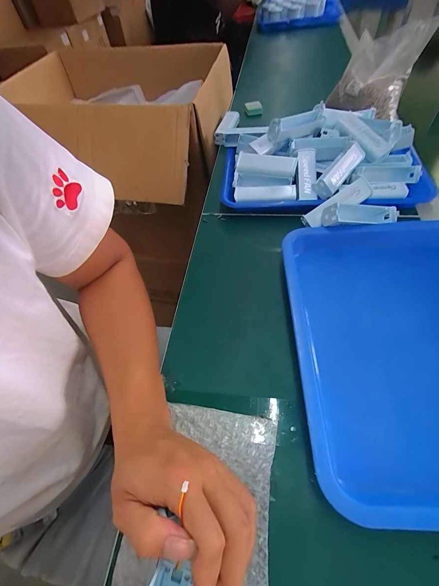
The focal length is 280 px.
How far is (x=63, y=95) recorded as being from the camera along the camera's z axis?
0.901 m

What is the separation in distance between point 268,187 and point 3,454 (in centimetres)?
47.9

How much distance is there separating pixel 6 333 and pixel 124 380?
11.0 centimetres

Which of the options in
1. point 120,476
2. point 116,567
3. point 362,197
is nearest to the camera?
point 120,476

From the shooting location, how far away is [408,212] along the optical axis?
44.1 cm

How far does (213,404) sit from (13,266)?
223 millimetres

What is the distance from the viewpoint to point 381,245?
39.3 cm

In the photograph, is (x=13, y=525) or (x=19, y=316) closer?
(x=19, y=316)

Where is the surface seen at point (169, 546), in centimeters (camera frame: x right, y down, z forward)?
(-3.0, 15.5, 17.1)

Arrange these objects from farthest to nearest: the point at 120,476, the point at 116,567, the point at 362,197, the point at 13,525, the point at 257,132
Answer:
the point at 257,132 → the point at 362,197 → the point at 13,525 → the point at 116,567 → the point at 120,476

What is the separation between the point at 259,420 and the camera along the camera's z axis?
0.288 metres

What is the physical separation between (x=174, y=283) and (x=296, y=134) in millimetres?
612

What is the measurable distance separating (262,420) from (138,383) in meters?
0.131

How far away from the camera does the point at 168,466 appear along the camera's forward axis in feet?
0.651

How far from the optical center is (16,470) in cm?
26.7

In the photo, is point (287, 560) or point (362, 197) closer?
point (287, 560)

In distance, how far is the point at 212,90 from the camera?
65.1 centimetres

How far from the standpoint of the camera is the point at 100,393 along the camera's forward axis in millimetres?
353

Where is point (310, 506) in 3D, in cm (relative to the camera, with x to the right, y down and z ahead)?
(7.8, 18.3, 24.0)

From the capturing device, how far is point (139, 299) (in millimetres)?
334

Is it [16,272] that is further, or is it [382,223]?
[382,223]

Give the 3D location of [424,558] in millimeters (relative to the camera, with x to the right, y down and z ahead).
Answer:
(159, 206, 217)

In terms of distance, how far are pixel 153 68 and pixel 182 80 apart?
0.156 meters
